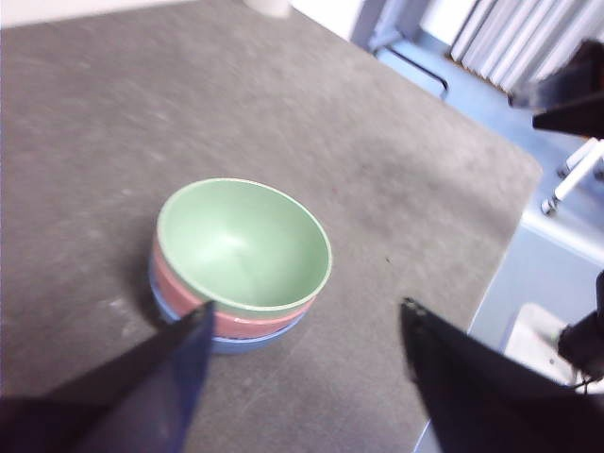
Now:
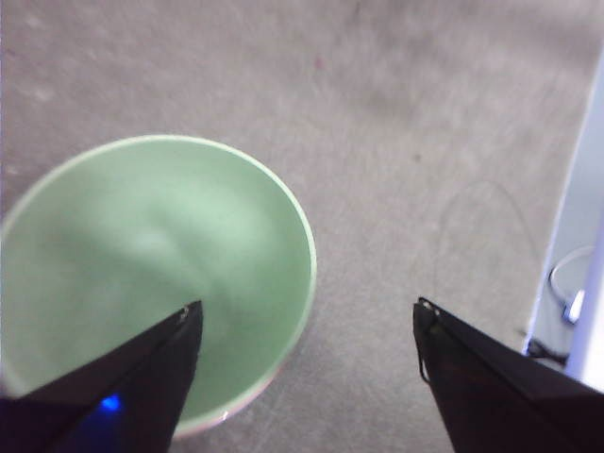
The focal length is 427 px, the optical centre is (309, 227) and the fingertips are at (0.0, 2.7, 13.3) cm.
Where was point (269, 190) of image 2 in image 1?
[308, 230]
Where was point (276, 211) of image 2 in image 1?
[309, 244]
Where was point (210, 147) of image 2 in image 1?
[276, 195]
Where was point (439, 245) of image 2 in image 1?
[392, 314]
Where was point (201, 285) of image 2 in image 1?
[245, 279]
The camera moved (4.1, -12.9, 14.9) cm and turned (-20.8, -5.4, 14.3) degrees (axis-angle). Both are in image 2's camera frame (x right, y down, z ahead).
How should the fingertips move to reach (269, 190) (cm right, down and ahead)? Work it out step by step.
Match in image 1: (308, 230)
Lens distortion: small
With the camera's turn undone = (308, 230) rotated by (20.8, 5.4, -14.3) degrees = (330, 64)
Parallax in y = 64 − 190 = -126 px
Pixels from centre = 64 − 227 = -163 px
Depth = (focal length × move down − pixels from centre × move ahead) / parallax = (427 × (-12.9) − (-163) × 14.9) / (-126) = (-5508.3 − (-2428.7)) / (-126) = -3079.6 / (-126) = 24.4 cm
Right of the camera = (x − centre x) × depth / focal length = (269 − 309) × 24.4 / 427 = -2.3 cm
Down from the camera = (y − centre y) × depth / focal length = (190 − 227) × 24.4 / 427 = -2.1 cm
Offset = (right, down, depth) − fingertips = (-2.3, -2.1, 24.4) − (0.0, 2.7, 13.3) = (-2.3, -4.8, 11.1) cm
Is that point where the fingertips would close? no
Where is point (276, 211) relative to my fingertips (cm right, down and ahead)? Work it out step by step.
Match in image 1: (309, 244)
Lens distortion: small
With the camera's turn undone = (309, 244) rotated by (20.8, 5.4, -14.3) degrees = (335, 79)
Parallax in y = 79 − 211 = -132 px
Pixels from centre = 79 − 227 = -148 px
Depth = (focal length × move down − pixels from centre × move ahead) / parallax = (427 × (-12.9) − (-148) × 14.9) / (-132) = (-5508.3 − (-2205.2)) / (-132) = -3303.1 / (-132) = 25.0 cm
Right of the camera = (x − centre x) × depth / focal length = (276 − 309) × 25.0 / 427 = -1.9 cm
Down from the camera = (y − centre y) × depth / focal length = (211 − 227) × 25.0 / 427 = -0.9 cm
Offset = (right, down, depth) − fingertips = (-1.9, -0.9, 25.0) − (0.0, 2.7, 13.3) = (-1.9, -3.6, 11.7) cm
Is that point where the fingertips would close? no
